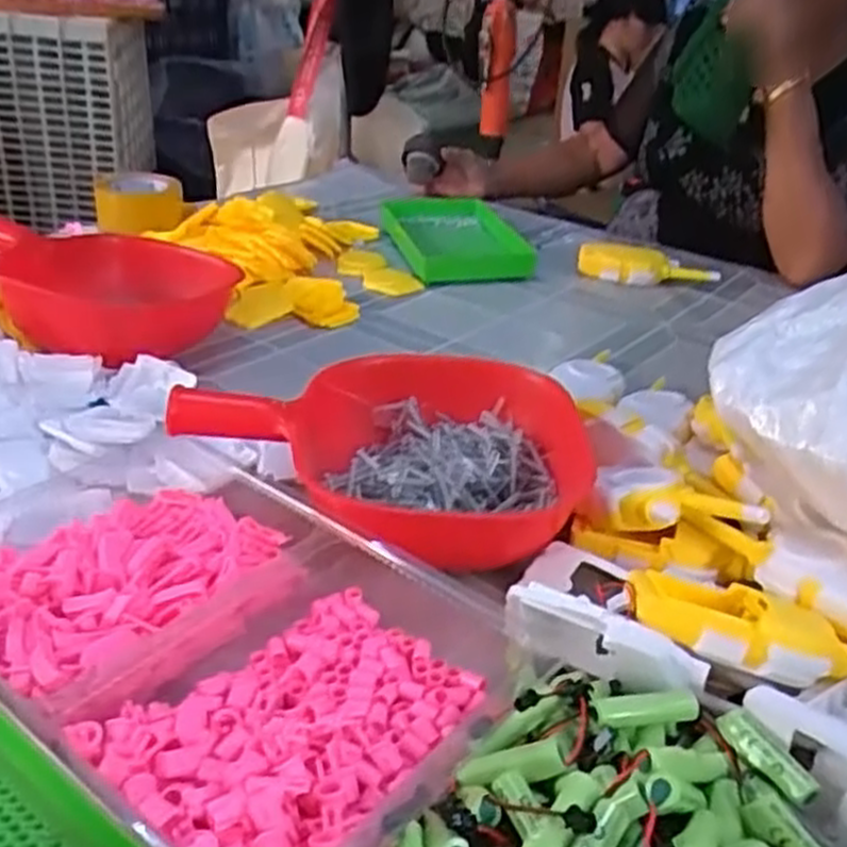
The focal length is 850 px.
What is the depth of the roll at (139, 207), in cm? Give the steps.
Endpoints: (94, 203), (185, 203)
Real size ≈ 12.3 cm
Size in pixels = 185 − 94 = 91 px
Depth = focal length × real size ÷ size in pixels = 850 × 12.3 ÷ 91 = 114.9 cm
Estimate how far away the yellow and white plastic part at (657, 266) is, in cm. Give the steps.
Endpoints: (577, 258), (721, 277)
Real size ≈ 18.1 cm
Size in pixels = √((721 − 577)² + (277 − 258)²) = 145 px
Depth = focal length × real size ÷ size in pixels = 850 × 18.1 ÷ 145 = 106.1 cm
